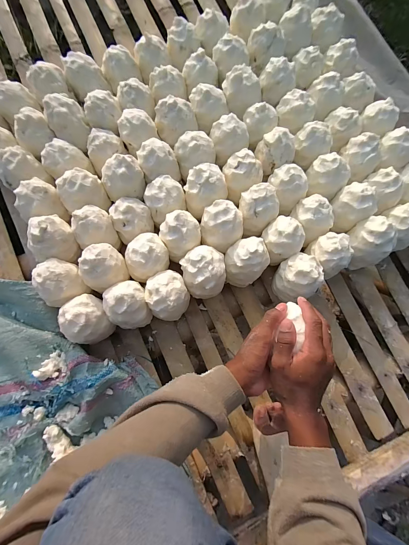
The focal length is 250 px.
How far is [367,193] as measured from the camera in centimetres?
47.2

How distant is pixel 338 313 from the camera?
1.871ft

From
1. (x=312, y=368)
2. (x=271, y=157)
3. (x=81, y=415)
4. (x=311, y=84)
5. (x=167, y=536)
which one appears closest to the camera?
(x=167, y=536)

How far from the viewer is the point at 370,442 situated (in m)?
0.522

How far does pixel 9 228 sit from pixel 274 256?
1.903 ft

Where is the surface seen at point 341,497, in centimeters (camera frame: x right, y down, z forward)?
(14.8, 24.4, 27.3)

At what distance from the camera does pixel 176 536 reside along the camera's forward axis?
13.1 centimetres

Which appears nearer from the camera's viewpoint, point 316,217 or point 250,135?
point 316,217

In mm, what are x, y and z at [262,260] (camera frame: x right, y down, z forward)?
(108, -22, 471)

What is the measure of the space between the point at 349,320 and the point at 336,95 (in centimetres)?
49.1

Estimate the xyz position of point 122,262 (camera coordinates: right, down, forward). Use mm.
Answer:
(-156, -19, 480)

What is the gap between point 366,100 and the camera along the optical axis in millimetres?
567

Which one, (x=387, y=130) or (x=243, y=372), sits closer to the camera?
(x=243, y=372)

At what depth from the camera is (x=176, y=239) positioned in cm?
46.9

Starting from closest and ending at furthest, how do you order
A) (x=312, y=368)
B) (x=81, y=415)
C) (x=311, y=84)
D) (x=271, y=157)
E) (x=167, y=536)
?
(x=167, y=536), (x=312, y=368), (x=81, y=415), (x=271, y=157), (x=311, y=84)

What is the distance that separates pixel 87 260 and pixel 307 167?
1.616 feet

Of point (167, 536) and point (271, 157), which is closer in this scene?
point (167, 536)

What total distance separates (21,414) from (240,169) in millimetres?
640

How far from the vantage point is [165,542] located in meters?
0.128

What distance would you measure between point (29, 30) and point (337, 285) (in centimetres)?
99.9

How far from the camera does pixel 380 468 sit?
0.480 meters

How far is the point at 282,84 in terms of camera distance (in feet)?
1.792

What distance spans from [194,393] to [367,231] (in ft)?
1.404
